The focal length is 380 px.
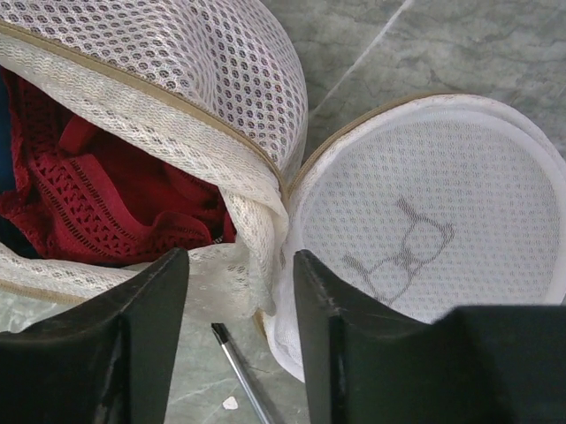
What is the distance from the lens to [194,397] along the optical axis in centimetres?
24.5

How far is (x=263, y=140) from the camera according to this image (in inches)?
5.95

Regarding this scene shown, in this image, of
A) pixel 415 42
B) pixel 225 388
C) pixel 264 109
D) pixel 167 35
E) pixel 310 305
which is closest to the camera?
pixel 310 305

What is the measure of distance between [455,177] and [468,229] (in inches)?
1.13

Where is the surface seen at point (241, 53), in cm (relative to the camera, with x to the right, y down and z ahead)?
(-1.7, -6.5, 15.5)

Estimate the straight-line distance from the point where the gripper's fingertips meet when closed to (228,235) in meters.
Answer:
0.02

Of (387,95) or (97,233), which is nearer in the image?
(97,233)

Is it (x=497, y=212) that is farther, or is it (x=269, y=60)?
(x=497, y=212)

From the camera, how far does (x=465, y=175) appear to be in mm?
186

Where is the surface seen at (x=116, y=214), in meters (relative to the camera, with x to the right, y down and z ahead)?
(-0.066, 0.001, 0.148)

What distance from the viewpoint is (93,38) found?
12.1 centimetres

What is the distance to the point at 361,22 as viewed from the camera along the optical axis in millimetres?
216

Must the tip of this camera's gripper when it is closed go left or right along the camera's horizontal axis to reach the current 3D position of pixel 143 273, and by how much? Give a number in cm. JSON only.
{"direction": "left", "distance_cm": 2.5}

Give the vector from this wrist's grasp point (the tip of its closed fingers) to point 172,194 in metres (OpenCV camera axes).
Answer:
(-0.031, -0.025, 0.014)

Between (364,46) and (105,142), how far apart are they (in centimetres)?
14.9

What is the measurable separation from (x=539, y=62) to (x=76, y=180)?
0.760 ft

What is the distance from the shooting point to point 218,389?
243 mm

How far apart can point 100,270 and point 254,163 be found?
0.08m

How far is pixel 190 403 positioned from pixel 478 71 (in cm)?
26.1

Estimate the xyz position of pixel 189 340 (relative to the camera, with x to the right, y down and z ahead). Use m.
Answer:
(-0.060, 0.083, 0.243)

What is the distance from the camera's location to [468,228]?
0.20 meters

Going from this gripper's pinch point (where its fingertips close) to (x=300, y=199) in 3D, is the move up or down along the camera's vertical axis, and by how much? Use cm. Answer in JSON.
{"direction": "up", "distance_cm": 2.4}

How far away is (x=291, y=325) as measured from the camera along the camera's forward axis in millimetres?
180

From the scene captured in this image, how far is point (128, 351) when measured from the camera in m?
0.08

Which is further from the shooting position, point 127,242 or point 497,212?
point 497,212

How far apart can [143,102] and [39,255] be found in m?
0.09

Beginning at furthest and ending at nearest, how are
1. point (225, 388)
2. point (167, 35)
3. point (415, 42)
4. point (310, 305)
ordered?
1. point (225, 388)
2. point (415, 42)
3. point (167, 35)
4. point (310, 305)
